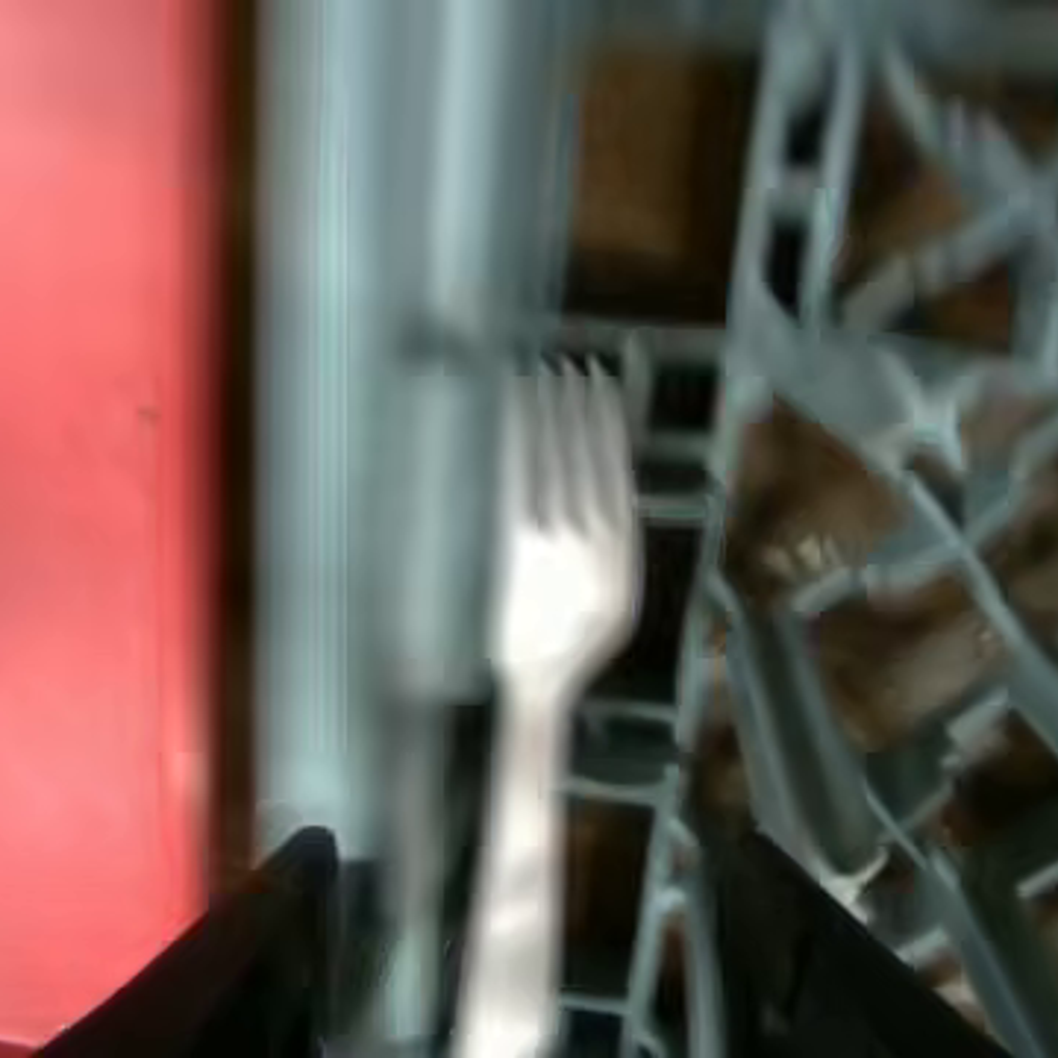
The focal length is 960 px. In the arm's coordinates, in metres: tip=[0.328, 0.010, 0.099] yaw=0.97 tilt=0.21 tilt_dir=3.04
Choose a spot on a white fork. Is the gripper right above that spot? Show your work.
White fork: at (553, 636)
Where the gripper would land: (566, 662)
Gap right in the picture ~ -0.002 m
Gap up in the picture ~ 0.005 m
Picture right, in the arm's axes = (cos(yaw), sin(yaw)) = (cos(0.97), sin(0.97)) = (0.565, 0.825)
Picture up, in the arm's axes = (-sin(yaw), cos(yaw)) = (-0.825, 0.565)
Move = gap right * picture right + gap up * picture up = -0.002 * (0.565, 0.825) + 0.005 * (-0.825, 0.565) = (-0.005, 0.001) m
New position = tip + move = (0.328, 0.010) + (-0.005, 0.001) = (0.323, 0.011) m
Length of the move = sqrt((-0.005)**2 + 0.001**2) = 0.005 m
Lined up (within 0.02 m)? 0.005 < 0.02, so yes
